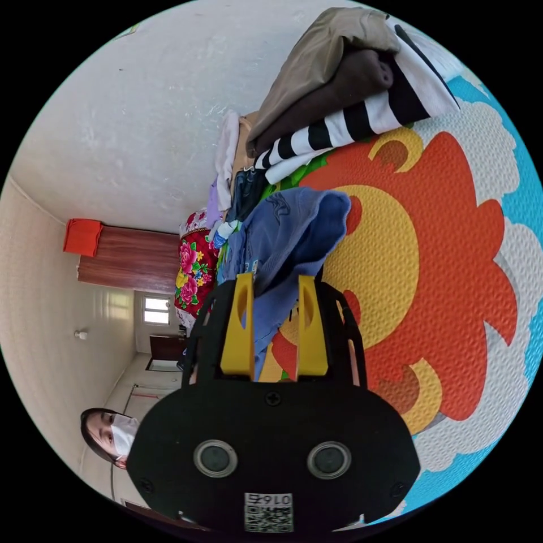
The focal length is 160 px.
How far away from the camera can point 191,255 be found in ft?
3.736

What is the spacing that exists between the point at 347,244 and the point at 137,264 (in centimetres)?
202.7

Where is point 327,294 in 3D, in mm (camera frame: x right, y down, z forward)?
(34, 11, 95)

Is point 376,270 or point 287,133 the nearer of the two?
point 376,270

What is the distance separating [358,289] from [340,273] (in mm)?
31

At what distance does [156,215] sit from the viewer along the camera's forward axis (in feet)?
3.993

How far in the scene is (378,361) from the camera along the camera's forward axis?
11.2 cm

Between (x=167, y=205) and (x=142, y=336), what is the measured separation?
5649 mm

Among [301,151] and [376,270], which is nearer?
[376,270]

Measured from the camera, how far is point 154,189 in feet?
2.733

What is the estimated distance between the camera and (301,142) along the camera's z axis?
0.188 metres

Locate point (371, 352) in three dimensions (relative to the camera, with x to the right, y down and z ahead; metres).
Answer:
(0.091, 0.069, 0.120)

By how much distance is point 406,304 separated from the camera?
100 mm

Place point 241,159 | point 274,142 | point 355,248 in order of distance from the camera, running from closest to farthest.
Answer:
point 355,248
point 274,142
point 241,159

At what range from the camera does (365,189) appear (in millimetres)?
144

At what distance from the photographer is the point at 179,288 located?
124.2 cm

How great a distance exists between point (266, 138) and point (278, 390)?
1.135 ft

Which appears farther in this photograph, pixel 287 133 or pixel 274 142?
pixel 274 142

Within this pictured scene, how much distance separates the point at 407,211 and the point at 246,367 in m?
0.166

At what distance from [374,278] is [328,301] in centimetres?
7.5

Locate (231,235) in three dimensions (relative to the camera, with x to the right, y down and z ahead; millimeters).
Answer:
(-199, -202, 748)

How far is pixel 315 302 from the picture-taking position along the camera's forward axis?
0.090 metres

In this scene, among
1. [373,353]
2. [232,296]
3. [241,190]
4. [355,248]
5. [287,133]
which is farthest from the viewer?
[241,190]
